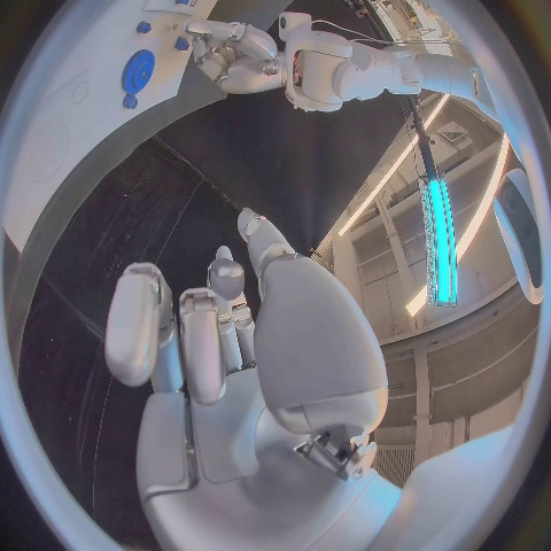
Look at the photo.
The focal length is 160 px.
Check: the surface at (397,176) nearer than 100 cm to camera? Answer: no
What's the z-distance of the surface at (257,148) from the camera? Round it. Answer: about 75 cm
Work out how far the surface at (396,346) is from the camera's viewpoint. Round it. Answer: about 156 cm
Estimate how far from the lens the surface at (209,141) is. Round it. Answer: about 67 cm
